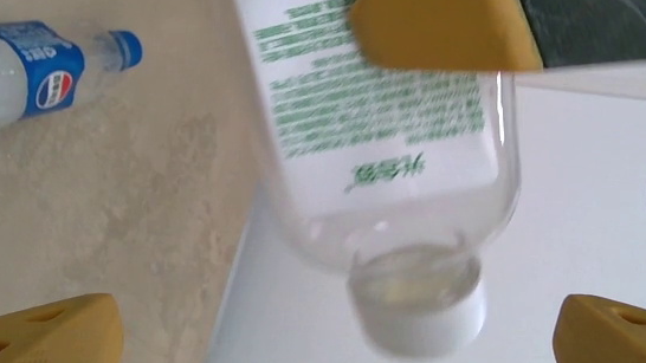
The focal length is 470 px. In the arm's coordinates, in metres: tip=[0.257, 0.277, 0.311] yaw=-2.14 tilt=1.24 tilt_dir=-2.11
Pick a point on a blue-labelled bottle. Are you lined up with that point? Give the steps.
Blue-labelled bottle: at (40, 79)
Spot straight below the gripper: left of the image
Gap right in the image ≈ 0.125 m
Gap up in the image ≈ -0.009 m
Image right, in the arm's axes = (cos(yaw), sin(yaw)) = (cos(-2.14), sin(-2.14)) = (-0.539, -0.842)
Image up, in the arm's axes = (-sin(yaw), cos(yaw)) = (0.842, -0.539)
Move = gap right × image right + gap up × image up = 0.125 × (-0.539, -0.842) + (-0.009) × (0.842, -0.539) = (-0.075, -0.100) m
New position = tip + move = (0.257, 0.277) + (-0.075, -0.100) = (0.182, 0.177) m
Length of the move = √((-0.075)² + (-0.100)²) = 0.125 m
Lined up (within 0.02 m)? 0.125 ≥ 0.02, so no
